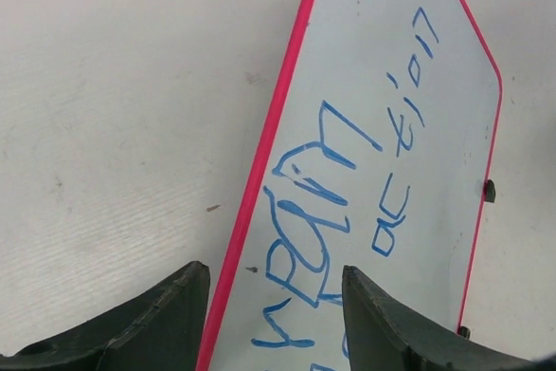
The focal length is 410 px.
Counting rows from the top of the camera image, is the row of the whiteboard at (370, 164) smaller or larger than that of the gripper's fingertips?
smaller
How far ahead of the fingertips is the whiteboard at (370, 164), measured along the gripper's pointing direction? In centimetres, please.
11.8 centimetres
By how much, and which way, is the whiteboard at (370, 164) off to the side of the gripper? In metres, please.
0.058 metres right
